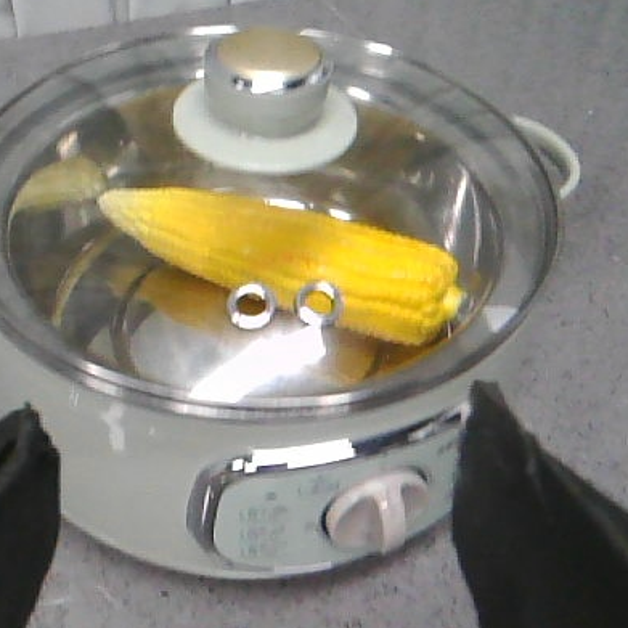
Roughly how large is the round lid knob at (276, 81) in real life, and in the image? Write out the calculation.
True size ≈ 4.4 cm
Edge pixels: (204, 81), (328, 81)
Apparent size = 328 - 204 = 124 px
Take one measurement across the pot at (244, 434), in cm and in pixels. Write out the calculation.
True size ≈ 20.9 cm
Edge pixels: (90, 533), (306, 31)
Apparent size = sqrt((306 - 90)^2 + (533 - 31)^2) = 546 px
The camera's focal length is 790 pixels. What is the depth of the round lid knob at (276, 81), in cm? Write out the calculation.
Distance = focal length * true size / apparent size = 790 * 4.4 / 124 = 28.0 cm
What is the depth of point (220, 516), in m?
0.267
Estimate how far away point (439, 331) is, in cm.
34.9
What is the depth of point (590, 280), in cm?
48.2
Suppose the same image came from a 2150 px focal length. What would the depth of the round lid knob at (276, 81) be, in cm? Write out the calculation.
Distance = focal length * true size / apparent size = 2150 * 4.4 / 124 = 76.3 cm
